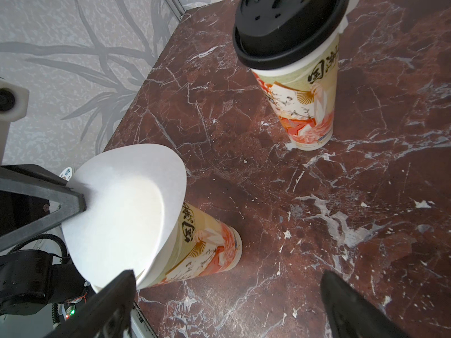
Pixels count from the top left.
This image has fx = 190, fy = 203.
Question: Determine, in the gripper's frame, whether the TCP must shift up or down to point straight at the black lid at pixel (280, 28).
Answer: up

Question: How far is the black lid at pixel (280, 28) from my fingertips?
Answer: 14.9 centimetres

